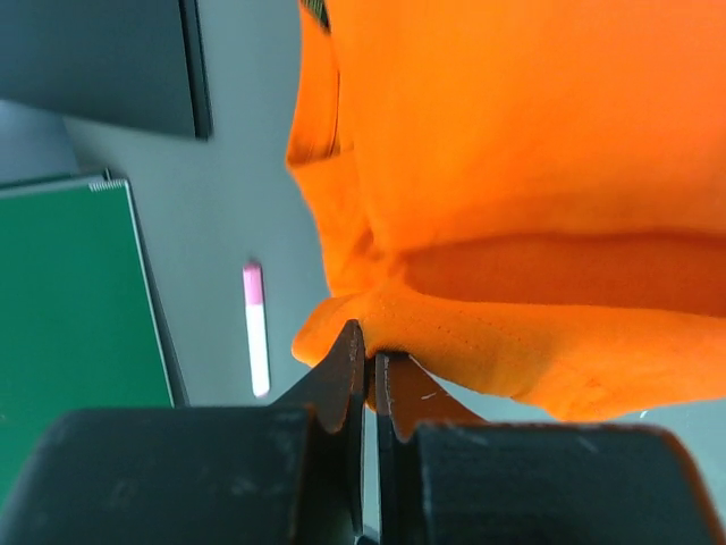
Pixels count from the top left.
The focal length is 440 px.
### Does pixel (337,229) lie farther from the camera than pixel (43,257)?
no

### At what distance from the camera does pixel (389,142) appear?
approx. 8.0 inches

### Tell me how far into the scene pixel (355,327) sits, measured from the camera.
approx. 5.1 inches

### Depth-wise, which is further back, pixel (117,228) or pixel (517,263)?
pixel (117,228)

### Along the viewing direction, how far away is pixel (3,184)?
approx. 12.2 inches

